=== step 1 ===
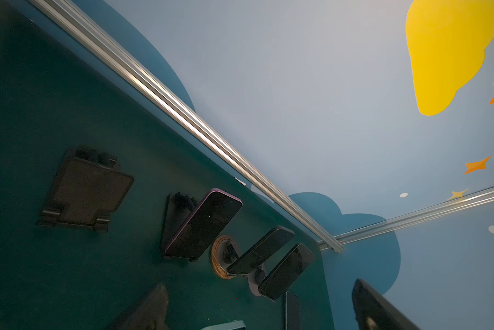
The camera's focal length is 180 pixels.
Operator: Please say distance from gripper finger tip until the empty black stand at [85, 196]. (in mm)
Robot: 256mm
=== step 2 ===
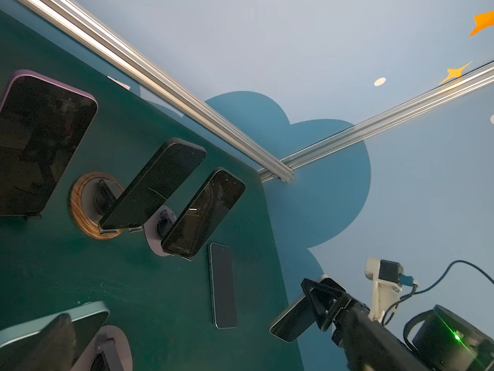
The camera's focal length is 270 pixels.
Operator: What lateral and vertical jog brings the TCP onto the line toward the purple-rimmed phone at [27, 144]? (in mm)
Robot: 156mm left / 1mm up
